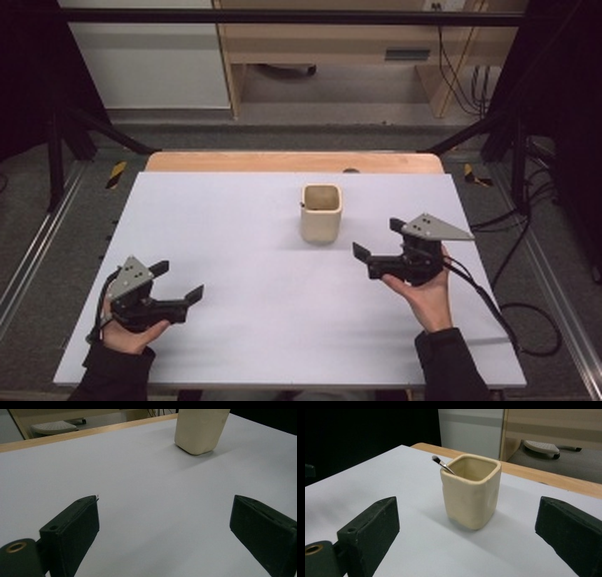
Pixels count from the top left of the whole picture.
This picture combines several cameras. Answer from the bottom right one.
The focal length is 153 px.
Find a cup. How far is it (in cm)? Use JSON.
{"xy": [472, 491], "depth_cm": 21.3}
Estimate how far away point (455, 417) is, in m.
1.596
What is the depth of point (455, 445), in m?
1.793
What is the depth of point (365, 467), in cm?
50.9
